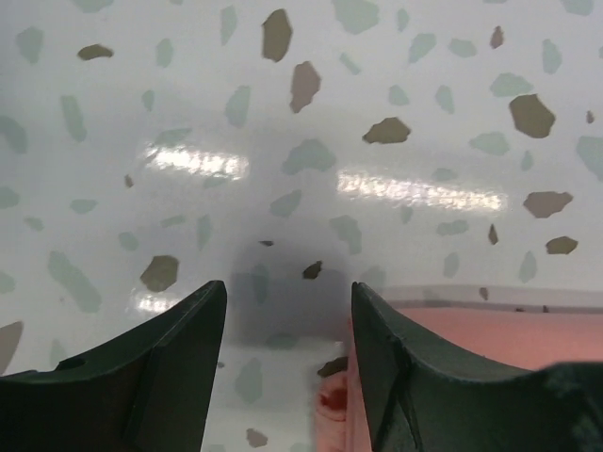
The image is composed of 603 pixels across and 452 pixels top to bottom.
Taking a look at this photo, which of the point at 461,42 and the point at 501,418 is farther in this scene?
the point at 461,42

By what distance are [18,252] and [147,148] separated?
0.244 ft

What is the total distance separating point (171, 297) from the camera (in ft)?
0.53

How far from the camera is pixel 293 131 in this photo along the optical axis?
0.15 meters

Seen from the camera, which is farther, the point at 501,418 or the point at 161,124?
the point at 161,124

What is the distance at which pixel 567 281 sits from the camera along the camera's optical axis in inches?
6.44

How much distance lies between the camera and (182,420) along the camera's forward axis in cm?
9.6

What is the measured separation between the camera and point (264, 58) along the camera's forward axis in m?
0.15

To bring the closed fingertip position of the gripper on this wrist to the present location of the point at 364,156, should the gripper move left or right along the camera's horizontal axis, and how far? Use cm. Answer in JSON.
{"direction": "right", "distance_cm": 3.2}

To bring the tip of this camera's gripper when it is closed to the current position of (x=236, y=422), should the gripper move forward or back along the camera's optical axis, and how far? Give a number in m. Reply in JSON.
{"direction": "forward", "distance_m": 0.022}

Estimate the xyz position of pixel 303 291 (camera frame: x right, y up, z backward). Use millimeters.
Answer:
(-2, -28, -163)

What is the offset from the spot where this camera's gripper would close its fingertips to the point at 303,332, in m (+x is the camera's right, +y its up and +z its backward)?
(0.006, -0.022, -0.017)

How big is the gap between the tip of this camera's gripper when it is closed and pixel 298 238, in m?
0.02

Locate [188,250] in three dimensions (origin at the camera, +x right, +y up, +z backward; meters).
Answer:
(-0.052, -0.009, -0.160)

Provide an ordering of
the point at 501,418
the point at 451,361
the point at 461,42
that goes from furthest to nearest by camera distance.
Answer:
1. the point at 461,42
2. the point at 451,361
3. the point at 501,418

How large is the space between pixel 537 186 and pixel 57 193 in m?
0.21

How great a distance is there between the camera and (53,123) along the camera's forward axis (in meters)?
0.15

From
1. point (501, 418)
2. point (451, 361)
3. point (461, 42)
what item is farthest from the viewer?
point (461, 42)

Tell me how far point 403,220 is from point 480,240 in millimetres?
36

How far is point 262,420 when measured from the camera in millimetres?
170

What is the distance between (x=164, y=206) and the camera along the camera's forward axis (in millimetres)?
158

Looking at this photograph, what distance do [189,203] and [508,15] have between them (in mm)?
154

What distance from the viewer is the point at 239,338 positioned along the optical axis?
0.17 meters

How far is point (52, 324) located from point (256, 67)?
14.5 centimetres

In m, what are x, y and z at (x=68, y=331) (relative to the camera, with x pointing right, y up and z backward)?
(-0.108, -0.047, -0.164)

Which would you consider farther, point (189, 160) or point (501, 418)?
point (189, 160)

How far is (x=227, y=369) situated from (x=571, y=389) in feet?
0.51
